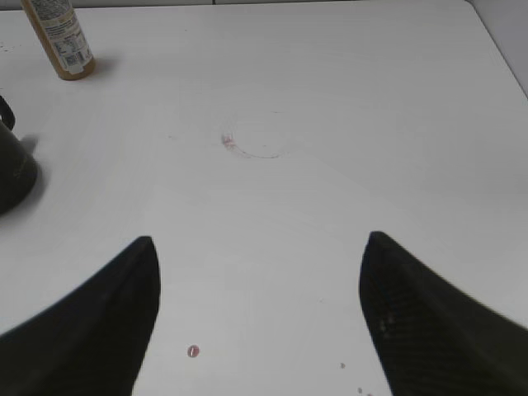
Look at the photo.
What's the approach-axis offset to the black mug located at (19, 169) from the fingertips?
26.5 cm
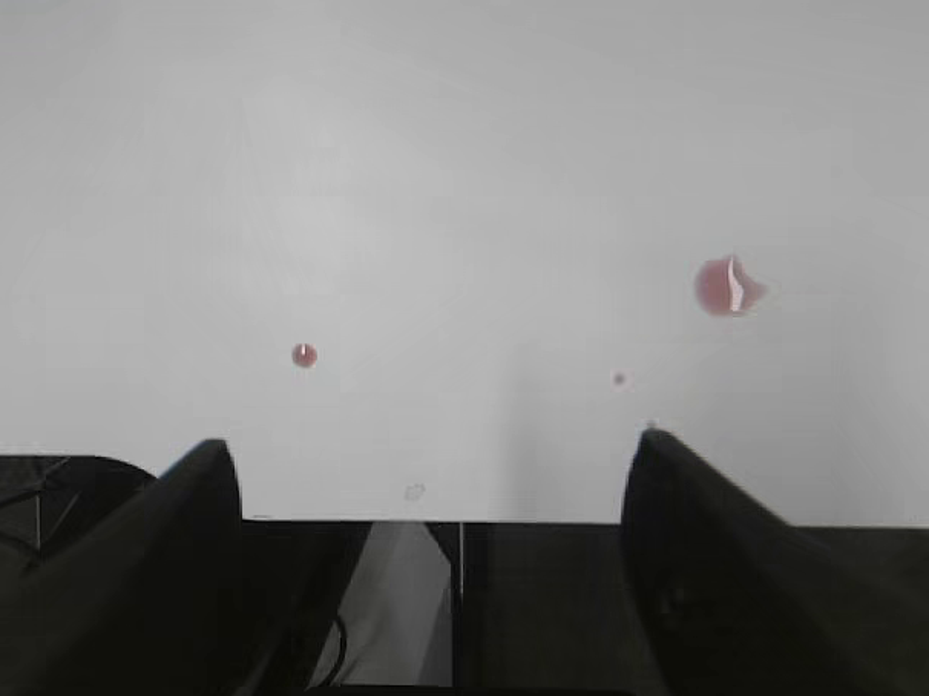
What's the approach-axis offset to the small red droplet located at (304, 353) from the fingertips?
14.5 cm
